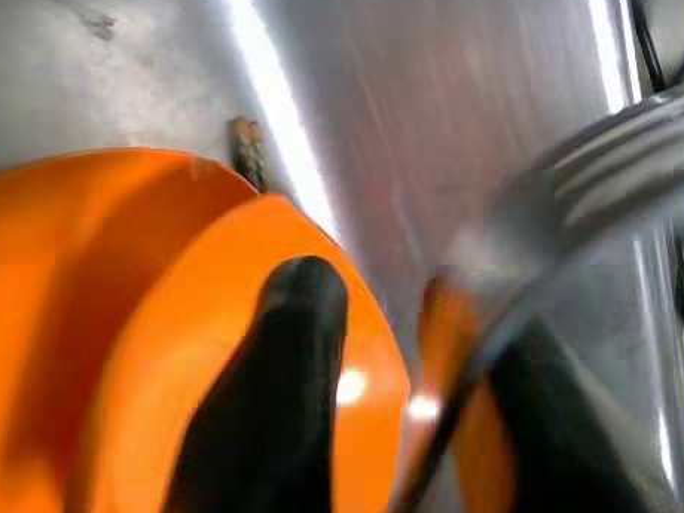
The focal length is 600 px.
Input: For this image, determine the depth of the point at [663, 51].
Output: 0.317 m
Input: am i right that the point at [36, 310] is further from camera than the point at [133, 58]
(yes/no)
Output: No
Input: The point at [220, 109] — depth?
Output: 0.268 m
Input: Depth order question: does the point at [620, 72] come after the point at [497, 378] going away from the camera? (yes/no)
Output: Yes
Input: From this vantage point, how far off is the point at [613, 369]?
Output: 0.324 m
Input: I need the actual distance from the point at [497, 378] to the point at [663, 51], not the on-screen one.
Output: 0.317 m
